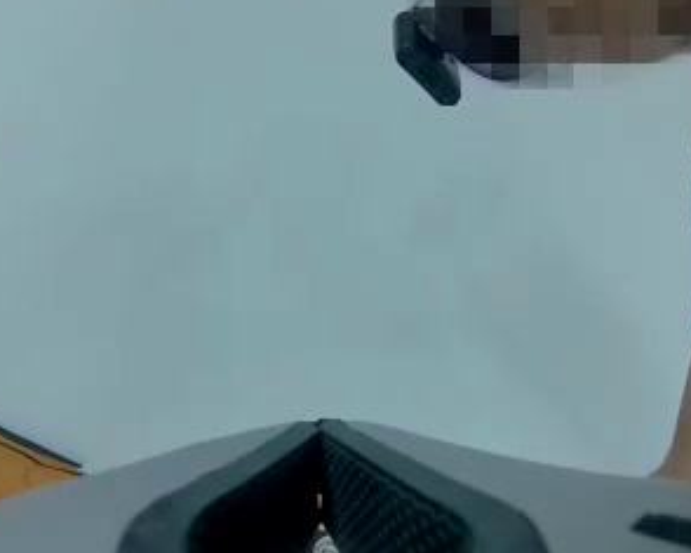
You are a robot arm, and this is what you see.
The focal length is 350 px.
Prompt: How far from the camera would you say point (104, 283) is? Measure in mm. Number only.
Response: 609

Prompt: Looking at this photo, what's the depth of point (518, 165)? Measure in mm. Number only.
Response: 667

Prompt: Check whether the distance from the camera to point (584, 191) exceeds 1000mm. Answer yes or no.
Response: no

Prompt: Roughly how far is point (3, 290) from point (562, 234) in the actual scene? Measure in mm. Number only.
Response: 1204

Prompt: Find the distance between point (360, 248) and the camera. Measure in mm. Number only.
Response: 654

